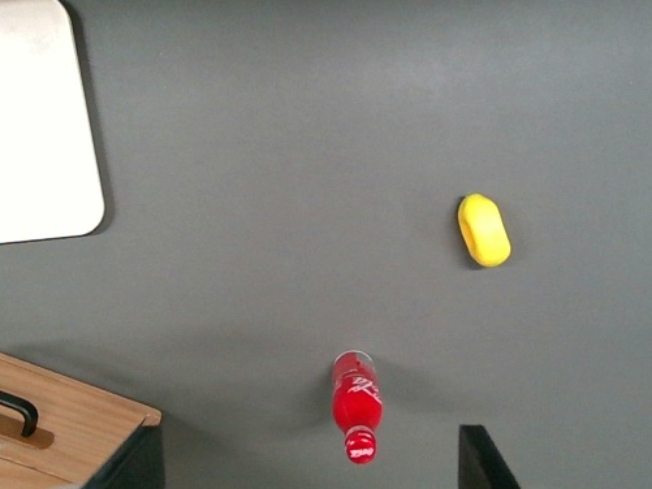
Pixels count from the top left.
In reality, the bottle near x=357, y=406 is 53 mm wide.
